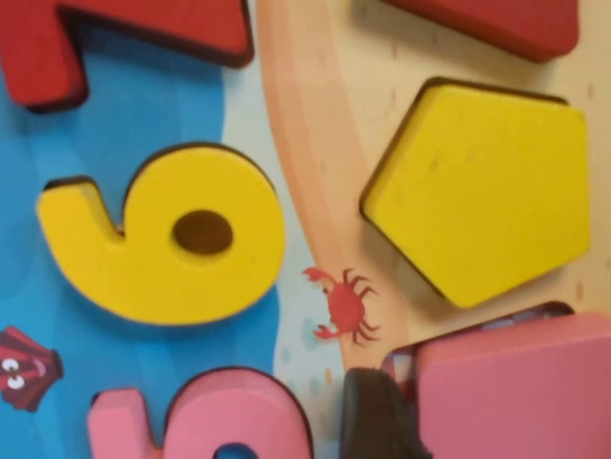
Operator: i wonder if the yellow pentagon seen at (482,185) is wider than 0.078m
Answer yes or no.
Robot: No
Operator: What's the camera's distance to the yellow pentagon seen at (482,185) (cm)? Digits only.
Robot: 10.7
